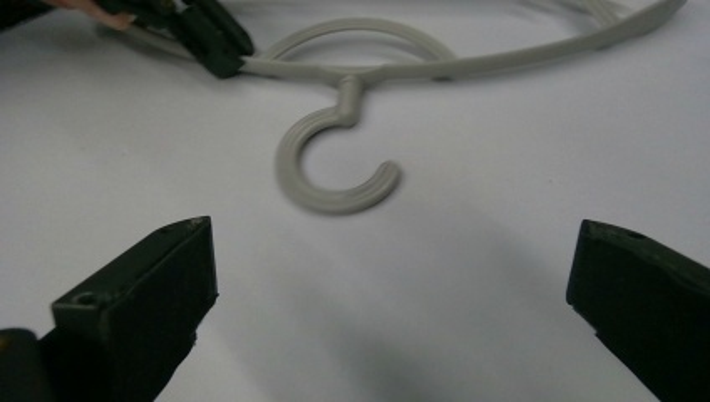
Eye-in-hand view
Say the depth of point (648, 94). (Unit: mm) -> 202
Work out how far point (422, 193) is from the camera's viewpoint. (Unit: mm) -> 176
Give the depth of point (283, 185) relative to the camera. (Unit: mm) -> 184
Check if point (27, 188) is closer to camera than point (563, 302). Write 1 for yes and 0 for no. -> 0
